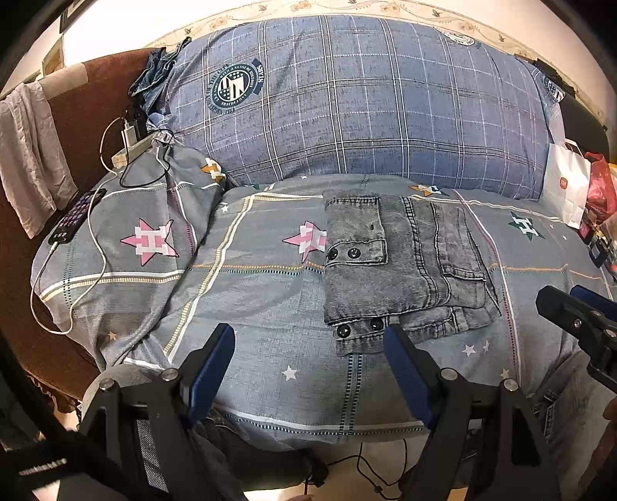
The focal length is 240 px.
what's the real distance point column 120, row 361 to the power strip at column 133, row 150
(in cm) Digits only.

51.6

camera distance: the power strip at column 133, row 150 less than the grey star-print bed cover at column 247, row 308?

Nope

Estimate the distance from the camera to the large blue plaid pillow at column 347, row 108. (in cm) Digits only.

45.1

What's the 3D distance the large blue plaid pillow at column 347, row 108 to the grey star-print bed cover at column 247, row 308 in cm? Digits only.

47.3

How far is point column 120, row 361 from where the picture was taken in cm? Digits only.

24.6

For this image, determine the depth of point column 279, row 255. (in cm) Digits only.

36.0

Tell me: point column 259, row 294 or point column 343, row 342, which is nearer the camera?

point column 343, row 342

